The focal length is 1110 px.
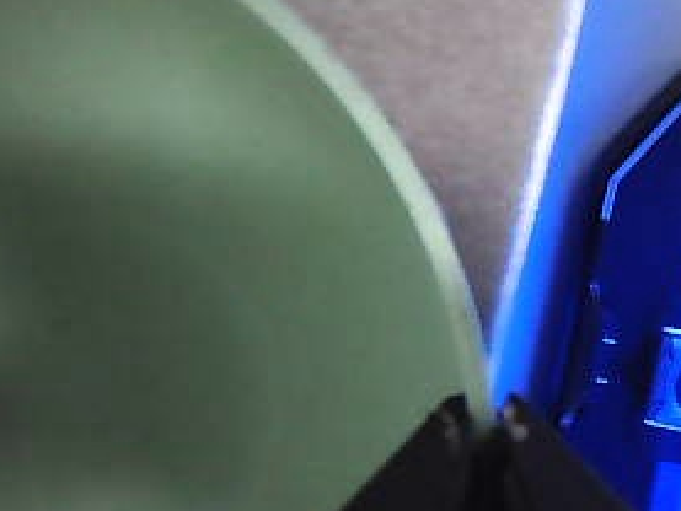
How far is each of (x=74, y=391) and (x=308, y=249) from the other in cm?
4.7

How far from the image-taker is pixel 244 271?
0.580ft

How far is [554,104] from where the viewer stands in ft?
0.68

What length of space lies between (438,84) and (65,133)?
0.232 feet

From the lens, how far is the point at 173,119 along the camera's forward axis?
0.17 metres

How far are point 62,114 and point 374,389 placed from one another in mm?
63

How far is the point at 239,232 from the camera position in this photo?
175 mm

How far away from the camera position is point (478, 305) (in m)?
0.21

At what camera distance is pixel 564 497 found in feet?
0.34

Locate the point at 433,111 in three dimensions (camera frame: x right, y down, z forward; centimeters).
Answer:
(1.8, -2.7, 21.1)

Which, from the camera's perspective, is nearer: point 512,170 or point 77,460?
point 77,460

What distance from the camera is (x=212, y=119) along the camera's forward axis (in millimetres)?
169

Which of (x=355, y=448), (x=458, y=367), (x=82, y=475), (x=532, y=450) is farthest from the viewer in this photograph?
(x=82, y=475)

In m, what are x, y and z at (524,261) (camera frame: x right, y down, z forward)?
(0.035, 0.001, 0.209)

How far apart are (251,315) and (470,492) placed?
69mm

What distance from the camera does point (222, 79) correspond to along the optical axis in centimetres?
16.6

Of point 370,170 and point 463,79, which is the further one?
point 463,79
